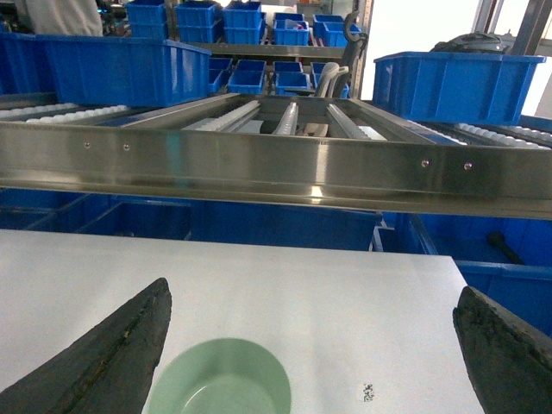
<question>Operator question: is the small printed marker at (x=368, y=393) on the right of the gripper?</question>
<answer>Yes</answer>
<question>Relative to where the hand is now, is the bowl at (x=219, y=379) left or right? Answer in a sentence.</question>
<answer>Relative to my fingers, the bowl at (x=219, y=379) is on my left.</answer>
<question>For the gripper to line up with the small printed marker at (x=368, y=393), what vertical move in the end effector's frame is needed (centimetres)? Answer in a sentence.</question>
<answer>The tool-frame vertical offset from the gripper line to the small printed marker at (x=368, y=393) comes out to 25.5 cm down.</answer>
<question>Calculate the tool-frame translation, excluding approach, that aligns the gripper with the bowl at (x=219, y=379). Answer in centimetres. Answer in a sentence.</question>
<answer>The alignment correction needed for the bowl at (x=219, y=379) in the gripper's frame is 7.5 cm left and 24.6 cm down.</answer>
